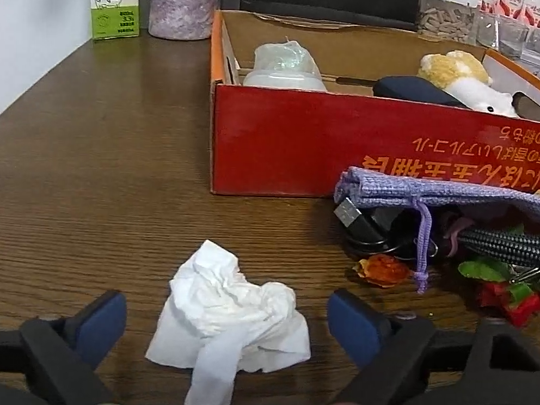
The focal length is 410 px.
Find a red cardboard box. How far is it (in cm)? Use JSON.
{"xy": [278, 142], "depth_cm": 22.2}
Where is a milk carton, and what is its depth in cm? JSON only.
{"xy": [115, 16], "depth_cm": 54.8}
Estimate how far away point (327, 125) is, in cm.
21.5
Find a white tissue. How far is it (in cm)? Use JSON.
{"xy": [220, 324], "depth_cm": 14.8}
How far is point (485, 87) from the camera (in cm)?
33.1
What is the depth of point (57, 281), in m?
0.19
